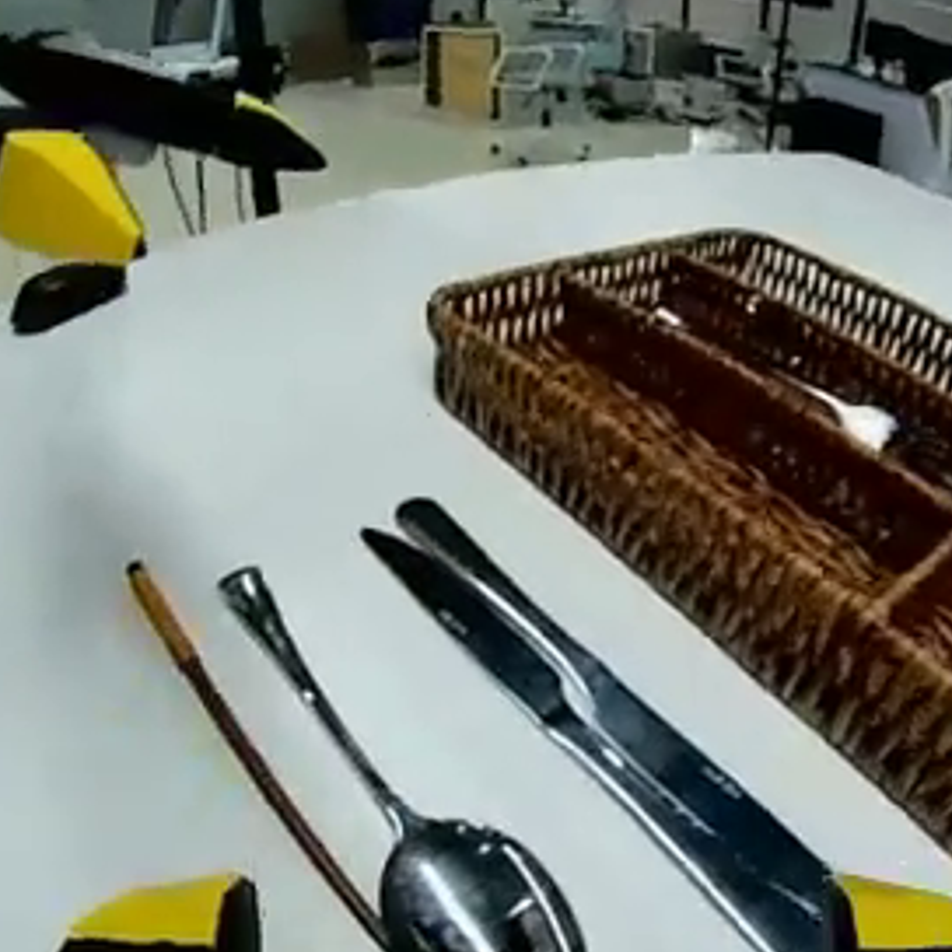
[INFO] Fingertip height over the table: 68mm
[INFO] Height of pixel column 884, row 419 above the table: 22mm
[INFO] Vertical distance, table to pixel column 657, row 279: 30mm
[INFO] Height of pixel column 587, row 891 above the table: 0mm
